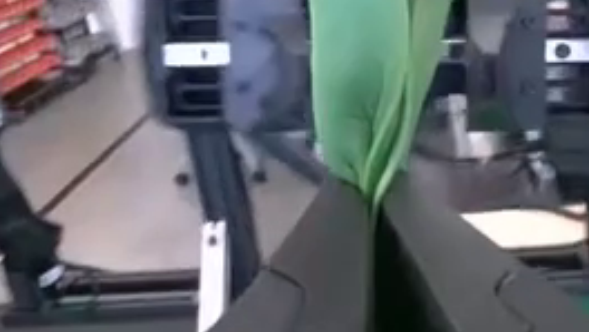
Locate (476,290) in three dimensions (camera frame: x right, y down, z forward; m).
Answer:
(0.018, 0.012, 0.073)

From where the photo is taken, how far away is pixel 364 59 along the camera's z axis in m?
0.108

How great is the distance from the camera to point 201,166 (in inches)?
27.57

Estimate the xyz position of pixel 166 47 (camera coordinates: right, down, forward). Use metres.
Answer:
(-0.049, -0.045, 0.273)

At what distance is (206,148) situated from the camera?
69.1 cm

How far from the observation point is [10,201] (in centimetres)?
74.4

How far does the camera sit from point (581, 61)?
27.2cm

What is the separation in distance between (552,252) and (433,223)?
2.242ft

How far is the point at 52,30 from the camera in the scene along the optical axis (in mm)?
5175

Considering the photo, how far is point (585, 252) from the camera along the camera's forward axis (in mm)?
711

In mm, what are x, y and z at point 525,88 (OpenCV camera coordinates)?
(78, -27, 244)

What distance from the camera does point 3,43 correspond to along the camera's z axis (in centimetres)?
494.7

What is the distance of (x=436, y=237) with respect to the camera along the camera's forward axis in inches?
3.39
